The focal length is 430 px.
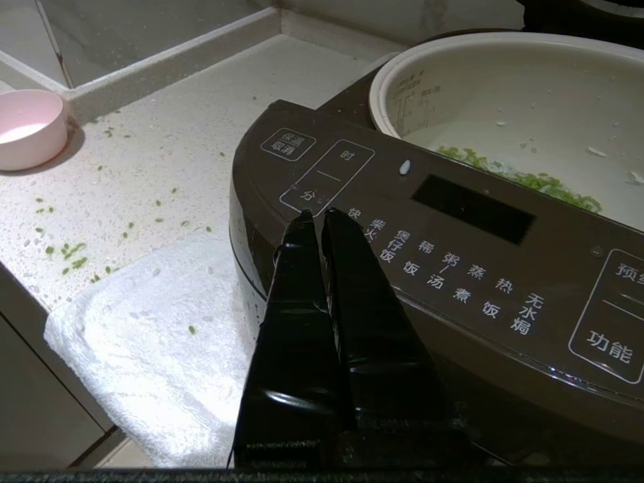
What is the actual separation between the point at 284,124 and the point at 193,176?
0.31 m

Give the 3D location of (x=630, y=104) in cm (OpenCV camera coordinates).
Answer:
(23.3, -10.3, 34.3)

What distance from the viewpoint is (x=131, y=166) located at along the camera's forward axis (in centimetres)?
49.0

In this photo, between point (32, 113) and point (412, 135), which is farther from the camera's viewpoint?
point (32, 113)

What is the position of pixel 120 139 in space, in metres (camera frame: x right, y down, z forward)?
(-0.251, -0.127, 0.524)

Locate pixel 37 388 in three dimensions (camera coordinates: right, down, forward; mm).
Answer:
(-500, 259, 723)

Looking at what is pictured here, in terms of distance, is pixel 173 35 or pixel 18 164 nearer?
pixel 18 164

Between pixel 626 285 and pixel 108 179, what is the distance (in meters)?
0.48

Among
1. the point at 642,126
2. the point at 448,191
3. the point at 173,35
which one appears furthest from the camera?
the point at 173,35

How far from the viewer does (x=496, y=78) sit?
367mm

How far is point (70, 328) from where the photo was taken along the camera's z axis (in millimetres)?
339

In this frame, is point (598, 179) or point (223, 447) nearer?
point (223, 447)

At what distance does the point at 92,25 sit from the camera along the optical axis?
1.689ft

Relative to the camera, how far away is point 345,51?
0.71 meters

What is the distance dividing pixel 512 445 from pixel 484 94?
0.31m

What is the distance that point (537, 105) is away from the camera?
375 millimetres

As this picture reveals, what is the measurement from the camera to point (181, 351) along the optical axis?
325 mm

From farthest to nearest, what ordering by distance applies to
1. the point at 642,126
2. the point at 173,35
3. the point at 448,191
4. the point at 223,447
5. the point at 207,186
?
the point at 173,35
the point at 207,186
the point at 642,126
the point at 223,447
the point at 448,191

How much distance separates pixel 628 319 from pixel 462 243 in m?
0.05

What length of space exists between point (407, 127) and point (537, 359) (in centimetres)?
26.3

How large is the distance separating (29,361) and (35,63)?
1.541ft

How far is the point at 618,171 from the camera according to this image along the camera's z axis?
35.9 centimetres

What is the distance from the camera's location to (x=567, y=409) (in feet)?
0.41
